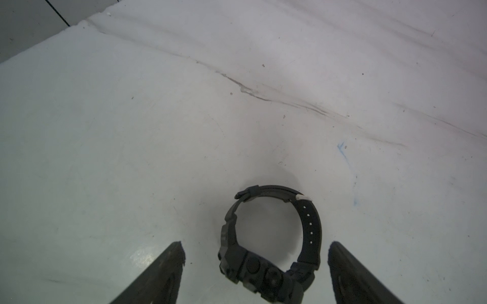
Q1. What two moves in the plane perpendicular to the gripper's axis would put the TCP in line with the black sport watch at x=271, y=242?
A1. 0.016 metres to the right, then 0.038 metres down.

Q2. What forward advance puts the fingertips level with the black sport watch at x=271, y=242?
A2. 0.033 metres.

